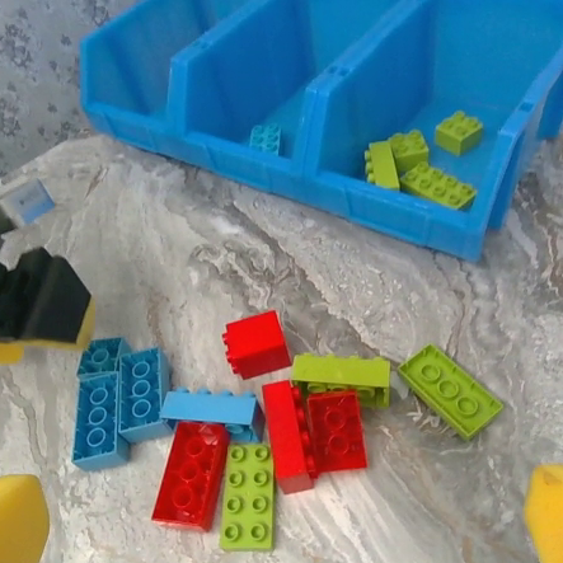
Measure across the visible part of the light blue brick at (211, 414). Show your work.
Actual size: about 6.8 cm
Edges: (162, 410), (263, 419)
Size in pixels = sqrt((263 - 162)^2 + (419 - 410)^2) = 101 px
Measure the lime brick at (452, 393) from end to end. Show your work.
Actual size: about 6.4 cm
Edges: (413, 357), (486, 424)
Size in pixels = sqrt((486 - 413)^2 + (424 - 357)^2) = 99 px
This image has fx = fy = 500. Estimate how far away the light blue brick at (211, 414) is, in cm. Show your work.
Depth = focal length * actual size / size in pixels = 500 * 6.8 / 101 = 33.7 cm
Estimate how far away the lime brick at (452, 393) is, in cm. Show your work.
Depth = focal length * actual size / size in pixels = 500 * 6.4 / 99 = 32.3 cm
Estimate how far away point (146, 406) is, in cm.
35.0
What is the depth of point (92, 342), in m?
0.387
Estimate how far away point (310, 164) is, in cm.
40.7
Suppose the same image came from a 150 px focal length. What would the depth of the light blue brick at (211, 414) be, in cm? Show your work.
Depth = focal length * actual size / size in pixels = 150 * 6.8 / 101 = 10.1 cm
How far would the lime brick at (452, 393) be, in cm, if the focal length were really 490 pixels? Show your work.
Depth = focal length * actual size / size in pixels = 490 * 6.4 / 99 = 31.7 cm
